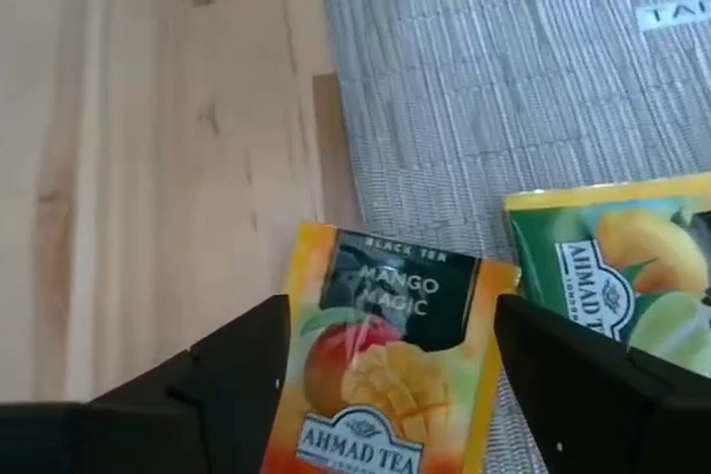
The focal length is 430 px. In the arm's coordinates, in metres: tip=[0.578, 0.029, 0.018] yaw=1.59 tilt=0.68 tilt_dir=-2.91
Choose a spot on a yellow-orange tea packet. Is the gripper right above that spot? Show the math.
Yellow-orange tea packet: at (386, 408)
Going straight down, the gripper lands at: (404, 313)
Offset right in the image ≈ -0.004 m
Offset up in the image ≈ -0.024 m
Image right, in the arm's axes = (cos(yaw), sin(yaw)) = (cos(1.59), sin(1.59)) = (-0.019, 1.000)
Image up, in the arm's axes = (-sin(yaw), cos(yaw)) = (-1.000, -0.019)
Move = offset right * image right + offset up * image up = -0.004 * (-0.019, 1.000) + (-0.024) * (-1.000, -0.019) = (0.024, -0.004) m
Target = tip + move = (0.578, 0.029) + (0.024, -0.004) = (0.602, 0.025) m
Length of the move = sqrt(0.024^2 + (-0.004)^2) = 0.024 m
Lined up (within 0.02 m)? 0.024 >= 0.02, so no
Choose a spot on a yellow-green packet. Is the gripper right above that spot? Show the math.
Yellow-green packet: at (647, 254)
Going straight down, the gripper lands at: (404, 313)
Offset right in the image ≈ 0.064 m
Offset up in the image ≈ 0.015 m
Image right, in the arm's axes = (cos(yaw), sin(yaw)) = (cos(1.59), sin(1.59)) = (-0.019, 1.000)
Image up, in the arm's axes = (-sin(yaw), cos(yaw)) = (-1.000, -0.019)
Move = offset right * image right + offset up * image up = 0.064 * (-0.019, 1.000) + 0.015 * (-1.000, -0.019) = (-0.016, 0.064) m
Target = tip + move = (0.578, 0.029) + (-0.016, 0.064) = (0.562, 0.093) m
Length of the move = sqrt((-0.016)^2 + 0.064^2) = 0.066 m
Lined up (within 0.02 m)? 0.066 >= 0.02, so no
